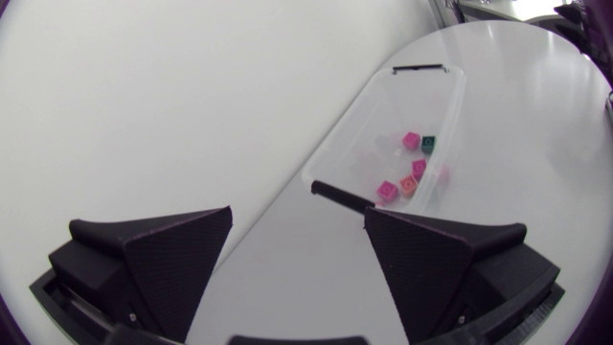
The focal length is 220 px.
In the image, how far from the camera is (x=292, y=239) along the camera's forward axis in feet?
1.57

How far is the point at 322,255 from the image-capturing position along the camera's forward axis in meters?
0.41

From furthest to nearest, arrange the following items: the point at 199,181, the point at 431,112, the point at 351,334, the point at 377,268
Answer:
the point at 199,181 > the point at 431,112 > the point at 377,268 > the point at 351,334

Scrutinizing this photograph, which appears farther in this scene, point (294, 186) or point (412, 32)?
point (412, 32)

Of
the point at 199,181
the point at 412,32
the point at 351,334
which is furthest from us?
the point at 412,32

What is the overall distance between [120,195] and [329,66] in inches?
27.85

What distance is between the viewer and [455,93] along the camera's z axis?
239mm

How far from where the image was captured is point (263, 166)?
594mm

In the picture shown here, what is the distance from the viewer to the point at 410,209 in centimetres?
18.9

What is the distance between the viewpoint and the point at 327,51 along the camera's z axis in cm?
64.3

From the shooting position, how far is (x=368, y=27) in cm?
72.9

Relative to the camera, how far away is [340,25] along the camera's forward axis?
0.65 m

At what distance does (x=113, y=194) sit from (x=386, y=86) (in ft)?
2.16

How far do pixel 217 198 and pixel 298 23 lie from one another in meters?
0.55

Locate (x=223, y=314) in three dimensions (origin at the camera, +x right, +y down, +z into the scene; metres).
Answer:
(-0.186, 0.399, 0.417)

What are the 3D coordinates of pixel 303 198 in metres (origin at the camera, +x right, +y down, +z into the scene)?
(0.015, 0.110, 0.552)

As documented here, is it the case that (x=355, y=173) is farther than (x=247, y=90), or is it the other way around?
(x=247, y=90)

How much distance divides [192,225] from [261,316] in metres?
0.44

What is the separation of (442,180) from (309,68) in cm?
48.0

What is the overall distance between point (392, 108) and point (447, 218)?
249mm

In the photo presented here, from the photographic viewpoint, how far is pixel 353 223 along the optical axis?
415 millimetres

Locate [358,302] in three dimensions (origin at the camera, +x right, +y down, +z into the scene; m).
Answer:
(0.103, 0.246, 0.296)

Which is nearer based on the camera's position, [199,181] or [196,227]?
[196,227]
